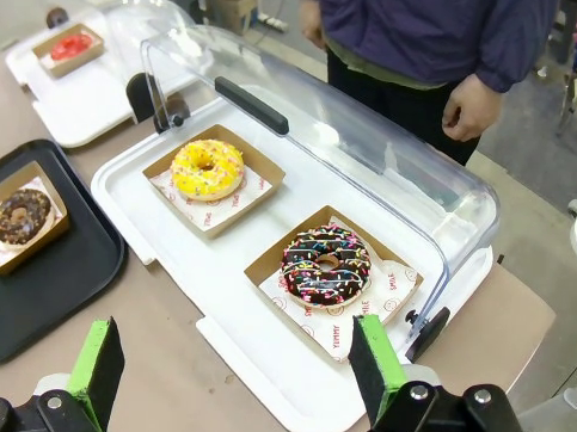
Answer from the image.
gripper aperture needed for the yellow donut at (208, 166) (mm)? Approximately 92 millimeters.
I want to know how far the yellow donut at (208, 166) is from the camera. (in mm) Approximately 555 millimeters.
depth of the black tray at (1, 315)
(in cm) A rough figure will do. Approximately 46 centimeters.
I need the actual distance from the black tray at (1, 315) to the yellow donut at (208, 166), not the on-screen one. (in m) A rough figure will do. Approximately 0.34 meters.
